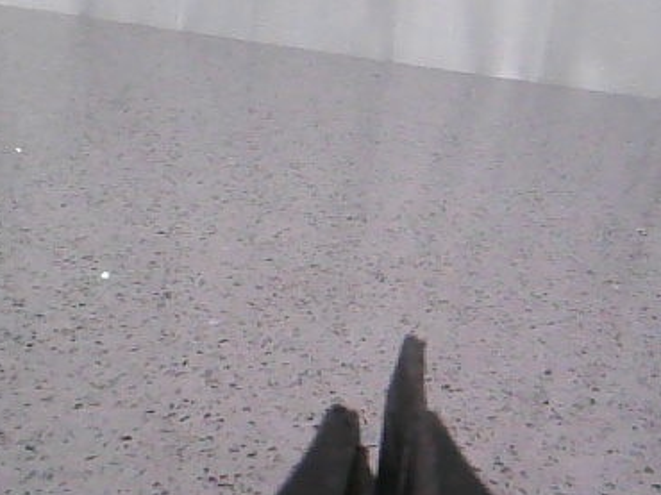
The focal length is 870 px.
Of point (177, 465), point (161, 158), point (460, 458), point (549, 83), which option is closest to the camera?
point (460, 458)

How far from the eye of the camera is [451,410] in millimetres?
276

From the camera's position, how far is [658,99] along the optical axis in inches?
29.47

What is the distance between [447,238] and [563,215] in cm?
8.2

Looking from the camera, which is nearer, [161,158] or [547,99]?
[161,158]

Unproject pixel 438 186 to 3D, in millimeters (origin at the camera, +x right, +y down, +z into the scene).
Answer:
(59, -33, 473)

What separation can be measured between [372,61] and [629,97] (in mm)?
223

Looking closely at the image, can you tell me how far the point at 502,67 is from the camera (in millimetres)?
757

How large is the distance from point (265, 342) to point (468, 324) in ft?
0.261

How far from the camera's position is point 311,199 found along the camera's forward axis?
436mm

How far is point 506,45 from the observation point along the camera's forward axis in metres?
0.749

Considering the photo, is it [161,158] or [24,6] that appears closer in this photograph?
[161,158]

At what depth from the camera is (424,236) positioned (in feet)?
1.330

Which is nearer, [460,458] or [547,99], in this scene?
[460,458]

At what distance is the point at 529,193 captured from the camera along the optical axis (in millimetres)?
480

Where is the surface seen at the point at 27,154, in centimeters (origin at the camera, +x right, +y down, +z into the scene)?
(-15.1, -4.6, 45.3)

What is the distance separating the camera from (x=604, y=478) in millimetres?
250

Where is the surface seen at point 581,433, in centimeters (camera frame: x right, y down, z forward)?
(7.9, 5.8, 27.0)

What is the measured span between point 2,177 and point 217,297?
5.87 inches

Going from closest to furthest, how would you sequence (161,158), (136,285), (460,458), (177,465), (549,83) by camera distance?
(460,458)
(177,465)
(136,285)
(161,158)
(549,83)

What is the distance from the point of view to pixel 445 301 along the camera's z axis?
0.347 m

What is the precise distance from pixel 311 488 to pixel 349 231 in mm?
310

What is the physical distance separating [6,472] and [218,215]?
7.50 inches
